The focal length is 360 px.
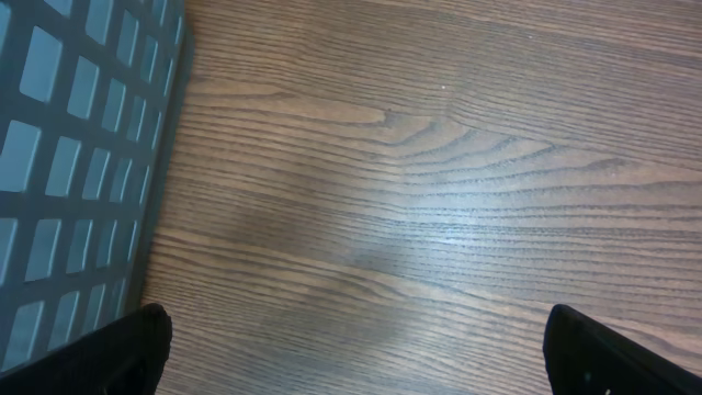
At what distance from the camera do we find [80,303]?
184mm

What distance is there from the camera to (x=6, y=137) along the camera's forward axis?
12.8 centimetres

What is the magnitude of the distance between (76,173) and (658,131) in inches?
15.27

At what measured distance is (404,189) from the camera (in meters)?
0.275

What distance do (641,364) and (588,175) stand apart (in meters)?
0.253

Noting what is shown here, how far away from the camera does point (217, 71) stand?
0.946 feet

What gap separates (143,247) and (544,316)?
29.9 centimetres

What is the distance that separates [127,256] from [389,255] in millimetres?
177

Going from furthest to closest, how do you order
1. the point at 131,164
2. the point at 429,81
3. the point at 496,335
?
the point at 429,81 > the point at 496,335 > the point at 131,164

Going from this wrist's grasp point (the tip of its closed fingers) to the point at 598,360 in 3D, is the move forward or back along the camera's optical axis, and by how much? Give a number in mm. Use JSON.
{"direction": "back", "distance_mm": 26}

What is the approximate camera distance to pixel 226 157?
0.281 meters

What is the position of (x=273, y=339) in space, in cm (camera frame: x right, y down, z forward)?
(-6.0, 10.5, 26.6)

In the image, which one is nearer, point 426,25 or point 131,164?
point 131,164

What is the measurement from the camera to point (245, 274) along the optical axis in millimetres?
271

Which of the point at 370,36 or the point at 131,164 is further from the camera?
the point at 370,36

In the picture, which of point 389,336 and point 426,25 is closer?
point 389,336

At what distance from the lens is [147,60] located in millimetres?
209

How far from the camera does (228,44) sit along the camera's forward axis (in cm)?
29.1

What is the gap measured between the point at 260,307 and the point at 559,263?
9.00 inches

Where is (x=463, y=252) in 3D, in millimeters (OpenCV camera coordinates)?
(83, 41, 270)

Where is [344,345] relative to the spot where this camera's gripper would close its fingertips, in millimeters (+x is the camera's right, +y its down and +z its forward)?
(-5, 75, 169)

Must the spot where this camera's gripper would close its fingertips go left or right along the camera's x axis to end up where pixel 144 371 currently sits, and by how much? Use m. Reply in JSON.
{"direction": "left", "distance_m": 0.049}

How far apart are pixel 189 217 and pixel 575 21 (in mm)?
347

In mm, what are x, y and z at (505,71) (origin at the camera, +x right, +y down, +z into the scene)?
(122, -102, 284)

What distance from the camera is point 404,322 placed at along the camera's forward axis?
10.44 inches

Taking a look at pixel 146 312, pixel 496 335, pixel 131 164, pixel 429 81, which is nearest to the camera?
pixel 146 312

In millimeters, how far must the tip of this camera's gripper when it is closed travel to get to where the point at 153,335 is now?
49
